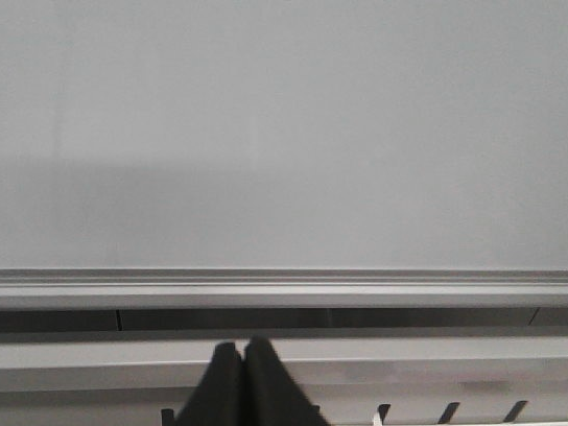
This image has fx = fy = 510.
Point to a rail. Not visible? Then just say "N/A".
(242,284)
